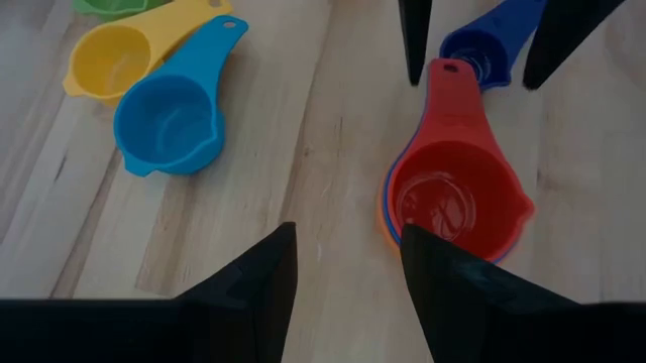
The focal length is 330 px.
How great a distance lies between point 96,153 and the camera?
266mm

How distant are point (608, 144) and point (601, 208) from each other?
52 mm

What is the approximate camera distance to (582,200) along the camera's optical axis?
243 mm

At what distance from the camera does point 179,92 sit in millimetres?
250

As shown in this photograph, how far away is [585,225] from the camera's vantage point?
0.24m

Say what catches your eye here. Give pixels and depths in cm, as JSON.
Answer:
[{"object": "light blue cup", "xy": [170, 119], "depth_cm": 26.3}]

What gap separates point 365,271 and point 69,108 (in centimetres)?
28.2

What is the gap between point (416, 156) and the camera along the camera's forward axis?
195mm

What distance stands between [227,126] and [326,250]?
0.13m

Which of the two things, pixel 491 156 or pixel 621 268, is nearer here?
pixel 491 156

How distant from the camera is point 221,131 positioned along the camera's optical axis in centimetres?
23.9

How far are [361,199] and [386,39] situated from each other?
141 millimetres

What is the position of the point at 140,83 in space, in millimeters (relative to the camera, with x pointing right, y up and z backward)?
(-135, 74, -237)

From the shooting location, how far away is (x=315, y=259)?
24.1 centimetres

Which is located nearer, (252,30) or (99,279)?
(99,279)

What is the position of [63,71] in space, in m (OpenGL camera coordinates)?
(-0.231, 0.100, -0.285)

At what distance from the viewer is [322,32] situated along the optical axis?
284 millimetres

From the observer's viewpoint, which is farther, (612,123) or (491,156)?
(612,123)
